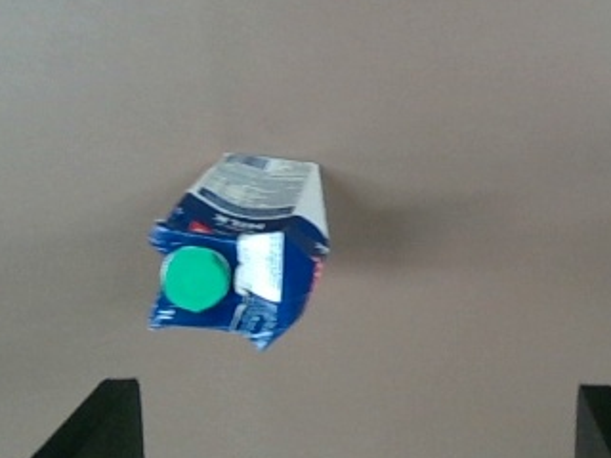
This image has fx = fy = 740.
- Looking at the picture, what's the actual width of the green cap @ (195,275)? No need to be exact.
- 3 centimetres.
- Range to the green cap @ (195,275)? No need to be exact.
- 38 centimetres.
